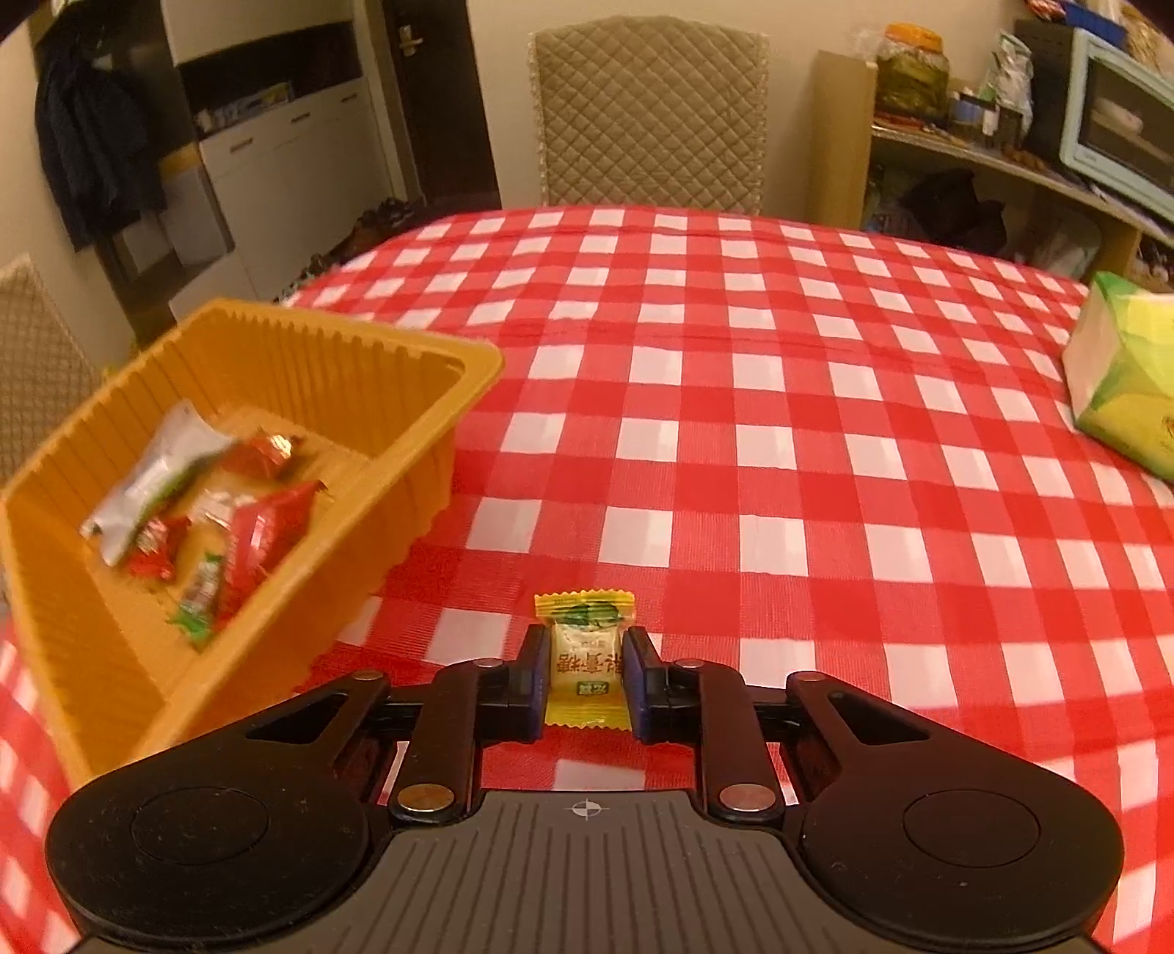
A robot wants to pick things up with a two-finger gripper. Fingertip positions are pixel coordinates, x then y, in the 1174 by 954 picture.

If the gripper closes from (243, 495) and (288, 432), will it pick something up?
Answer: Yes

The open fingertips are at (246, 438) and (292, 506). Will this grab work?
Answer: Yes

